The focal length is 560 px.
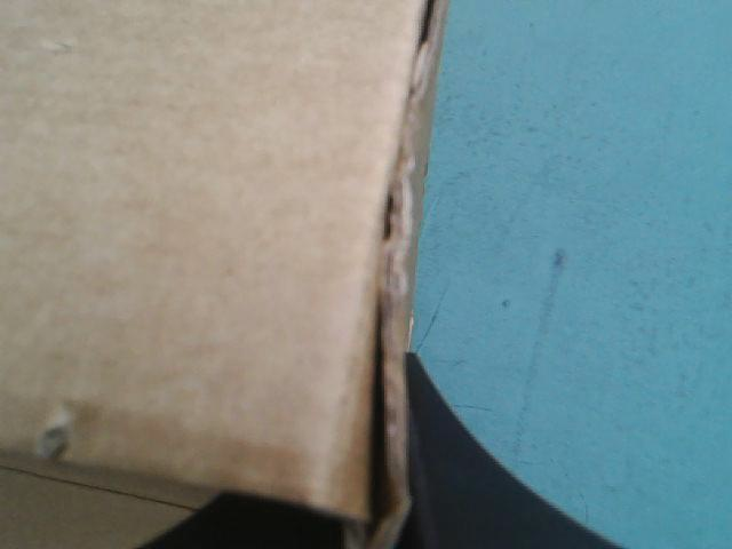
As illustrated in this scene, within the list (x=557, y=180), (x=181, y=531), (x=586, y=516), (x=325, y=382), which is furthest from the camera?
(x=557, y=180)

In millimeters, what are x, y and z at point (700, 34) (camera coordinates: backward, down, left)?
(-340, -127, -200)

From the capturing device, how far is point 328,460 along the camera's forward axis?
7.8 centimetres

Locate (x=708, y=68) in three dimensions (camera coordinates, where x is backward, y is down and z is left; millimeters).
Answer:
(-334, -106, -201)

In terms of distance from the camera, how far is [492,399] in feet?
0.920

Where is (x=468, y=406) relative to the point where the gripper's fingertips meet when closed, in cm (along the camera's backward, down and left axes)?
(-15.7, 4.6, -5.0)

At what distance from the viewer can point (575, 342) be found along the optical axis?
28.8 centimetres

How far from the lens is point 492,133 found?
0.322 m

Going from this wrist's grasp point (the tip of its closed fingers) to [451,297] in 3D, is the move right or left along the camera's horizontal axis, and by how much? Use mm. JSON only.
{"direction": "right", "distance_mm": 44}

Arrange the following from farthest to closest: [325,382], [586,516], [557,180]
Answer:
[557,180] → [586,516] → [325,382]

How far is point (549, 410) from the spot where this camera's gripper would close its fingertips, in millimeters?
186

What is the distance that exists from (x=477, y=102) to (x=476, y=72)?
0.020 m

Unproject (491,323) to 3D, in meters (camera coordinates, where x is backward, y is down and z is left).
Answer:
(-0.291, 0.039, -0.065)

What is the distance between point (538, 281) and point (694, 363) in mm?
85

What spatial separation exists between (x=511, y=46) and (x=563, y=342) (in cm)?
17.6

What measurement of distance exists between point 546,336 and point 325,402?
22.4 cm

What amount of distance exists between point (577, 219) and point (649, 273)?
0.150 feet

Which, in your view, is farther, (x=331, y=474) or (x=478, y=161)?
(x=478, y=161)

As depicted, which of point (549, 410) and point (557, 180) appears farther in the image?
point (557, 180)

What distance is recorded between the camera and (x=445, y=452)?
0.082m

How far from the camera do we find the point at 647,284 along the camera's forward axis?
0.297 metres

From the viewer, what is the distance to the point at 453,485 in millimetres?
73

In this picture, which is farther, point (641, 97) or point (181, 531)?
point (641, 97)

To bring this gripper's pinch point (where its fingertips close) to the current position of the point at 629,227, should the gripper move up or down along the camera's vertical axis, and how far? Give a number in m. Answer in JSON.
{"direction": "up", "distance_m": 0.044}

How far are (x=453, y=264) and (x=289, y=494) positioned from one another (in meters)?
0.237

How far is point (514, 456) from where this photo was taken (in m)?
0.273

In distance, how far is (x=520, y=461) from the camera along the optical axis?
272mm
